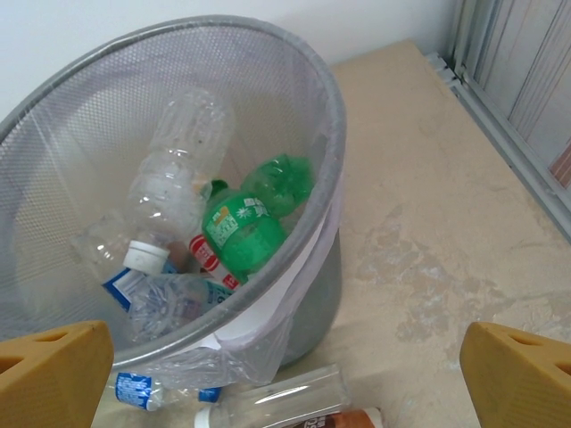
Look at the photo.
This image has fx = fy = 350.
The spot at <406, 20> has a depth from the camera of 59.8 centimetres.
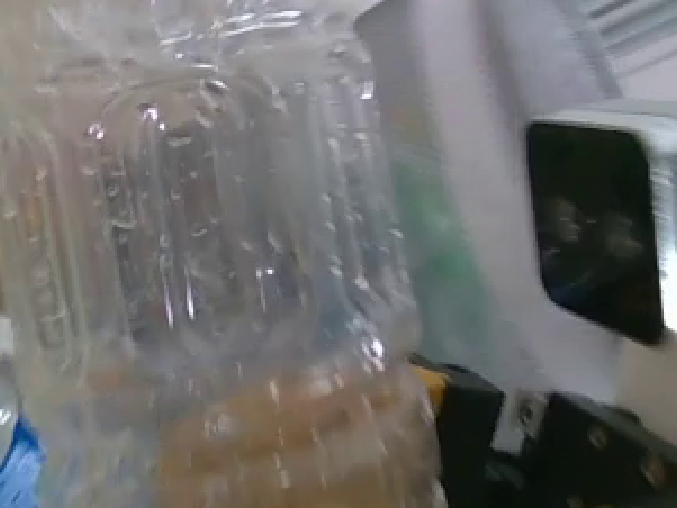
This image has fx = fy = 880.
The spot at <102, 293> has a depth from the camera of 10.7 centimetres.
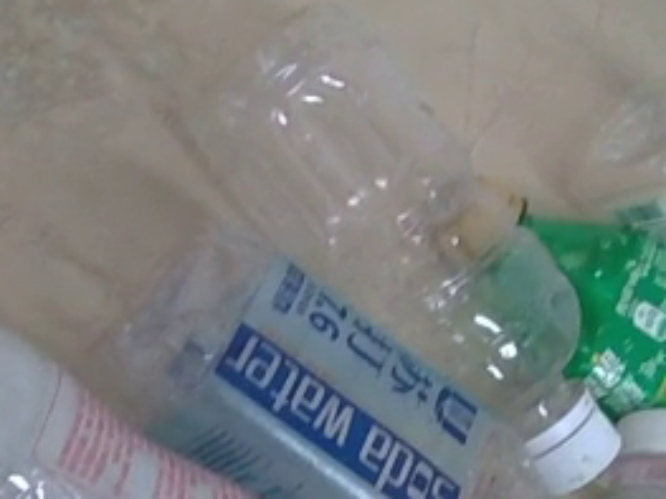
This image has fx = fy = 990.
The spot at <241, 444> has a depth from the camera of 24.2 centimetres.
